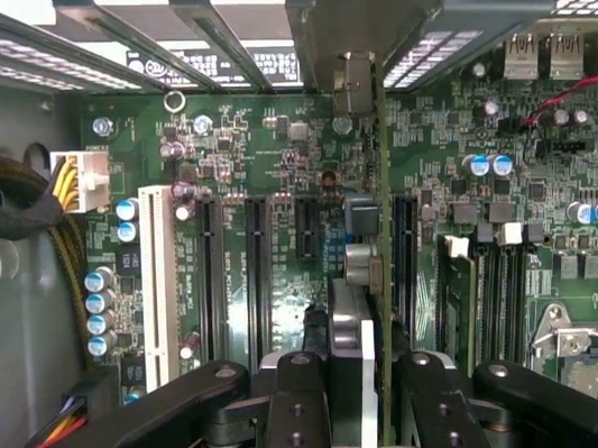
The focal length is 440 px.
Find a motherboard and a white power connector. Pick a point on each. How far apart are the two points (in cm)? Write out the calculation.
Motherboard: at (537, 236), depth: about 17.1 cm
White power connector: at (92, 163), depth: about 17.0 cm
Difference across the image: about 17.5 cm
Depth difference = 17.1 - 17.0 = 0.1 cm
Straight-line distance = sqrt(difference across the image^2 + depth difference^2) = sqrt(17.5^2 + 0.1^2) = 17.5 cm
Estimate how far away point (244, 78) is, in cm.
15.5
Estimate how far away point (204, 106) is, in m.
0.18
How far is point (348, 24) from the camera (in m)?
0.09
